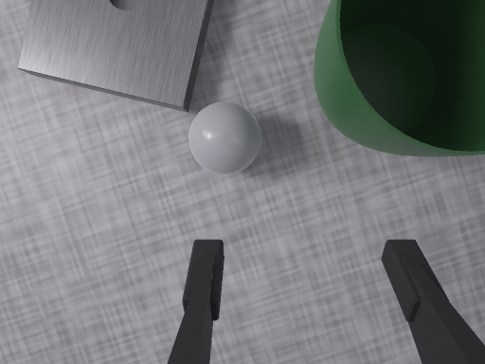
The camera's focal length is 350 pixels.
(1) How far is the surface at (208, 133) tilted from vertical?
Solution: 69°.
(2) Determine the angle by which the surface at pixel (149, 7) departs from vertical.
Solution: 90°.
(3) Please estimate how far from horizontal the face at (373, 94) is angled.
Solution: 0°.
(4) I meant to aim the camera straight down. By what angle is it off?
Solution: 3°.
